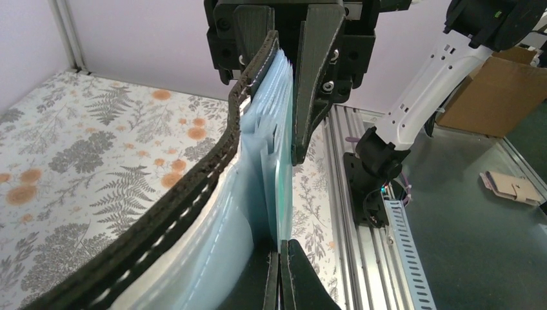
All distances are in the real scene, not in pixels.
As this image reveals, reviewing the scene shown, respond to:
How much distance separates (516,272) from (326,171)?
16.17 inches

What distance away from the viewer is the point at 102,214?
465 millimetres

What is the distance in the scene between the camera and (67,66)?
29.47 inches

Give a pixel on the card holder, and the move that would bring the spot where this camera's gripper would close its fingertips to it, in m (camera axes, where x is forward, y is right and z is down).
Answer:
[187, 210], offset (-0.033, -0.021, -0.022)

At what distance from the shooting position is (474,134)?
874 mm

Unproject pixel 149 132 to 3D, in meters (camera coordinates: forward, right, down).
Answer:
(0.622, -0.280, -0.049)

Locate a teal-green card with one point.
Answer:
(284, 194)

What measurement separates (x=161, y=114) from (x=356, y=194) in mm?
488

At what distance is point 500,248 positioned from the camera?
1.869ft

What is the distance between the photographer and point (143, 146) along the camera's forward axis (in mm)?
590

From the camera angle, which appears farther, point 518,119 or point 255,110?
point 518,119

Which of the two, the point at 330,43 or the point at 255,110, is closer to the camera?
the point at 255,110

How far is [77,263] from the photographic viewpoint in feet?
1.329

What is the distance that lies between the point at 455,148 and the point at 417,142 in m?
0.123

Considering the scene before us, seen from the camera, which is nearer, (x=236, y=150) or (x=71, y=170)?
(x=236, y=150)

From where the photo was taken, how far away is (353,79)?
18.7 cm

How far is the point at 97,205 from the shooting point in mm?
476

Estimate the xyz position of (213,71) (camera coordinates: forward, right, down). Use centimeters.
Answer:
(78.5, -17.3, -23.3)

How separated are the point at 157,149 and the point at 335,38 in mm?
532
